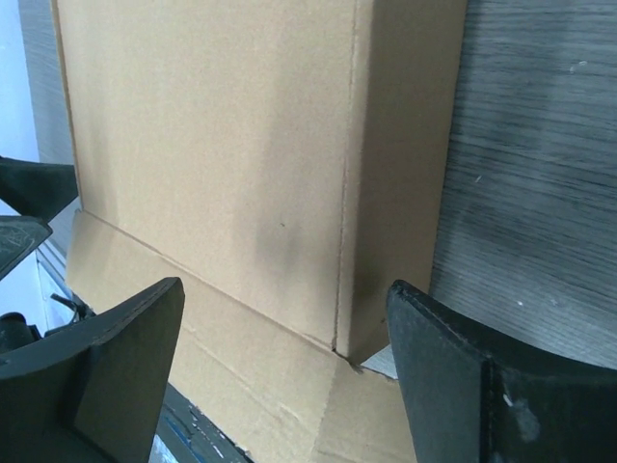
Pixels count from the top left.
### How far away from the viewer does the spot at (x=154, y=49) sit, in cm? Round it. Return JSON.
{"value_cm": 19}

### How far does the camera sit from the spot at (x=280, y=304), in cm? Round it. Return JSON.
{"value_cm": 17}

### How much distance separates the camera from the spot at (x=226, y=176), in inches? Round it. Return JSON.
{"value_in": 7}

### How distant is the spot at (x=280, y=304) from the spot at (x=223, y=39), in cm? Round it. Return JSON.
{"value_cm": 11}

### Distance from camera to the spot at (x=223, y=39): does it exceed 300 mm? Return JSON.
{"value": false}

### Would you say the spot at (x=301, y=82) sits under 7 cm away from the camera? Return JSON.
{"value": false}

